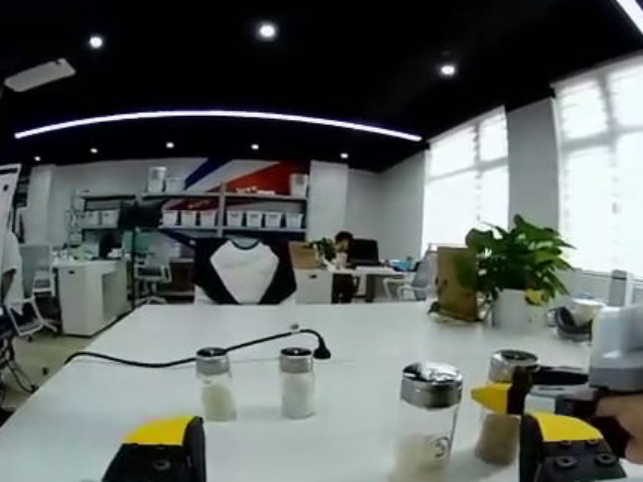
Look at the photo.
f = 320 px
### How distant is the spot at pixel 367,207 from the spot at pixel 152,177, in feet?
12.3 feet

### Quick one: depth of the spot at pixel 184,379, in feet?
It's about 1.5 feet away.

### Depth reading at the spot at pixel 592,277, in feet?
Around 5.7 feet.

### Which object lies further away from the lens, the spot at pixel 475,195 or the spot at pixel 367,207?
The spot at pixel 367,207, by depth.

### Quick one: depth of the spot at pixel 531,122, in feet?
7.8 feet from the camera.

### What's the depth to the spot at pixel 335,182, in feet?
Its depth is about 17.8 feet.

